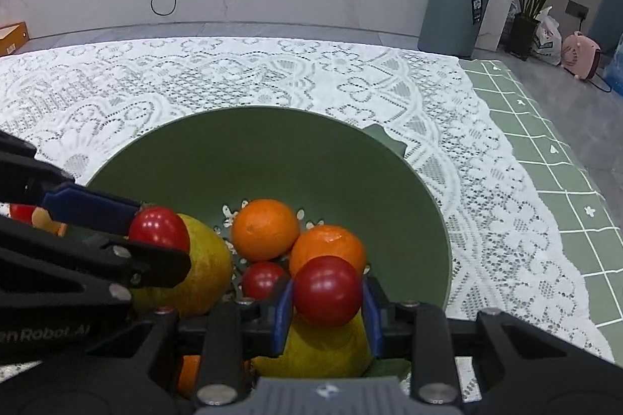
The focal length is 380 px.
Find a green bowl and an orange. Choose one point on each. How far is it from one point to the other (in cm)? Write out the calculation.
Green bowl: at (201, 163), depth ≈ 24.1 cm
Orange: at (265, 231), depth ≈ 22.3 cm
Gap across the image ≈ 6.3 cm
Depth gap = 24.1 − 22.3 = 1.8 cm
Straight-line distance = √(gap across the image² + depth gap²) = √(6.3² + 1.8²) = 6.6 cm
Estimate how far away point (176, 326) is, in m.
0.086
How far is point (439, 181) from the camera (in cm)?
32.9
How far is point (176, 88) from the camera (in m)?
0.396
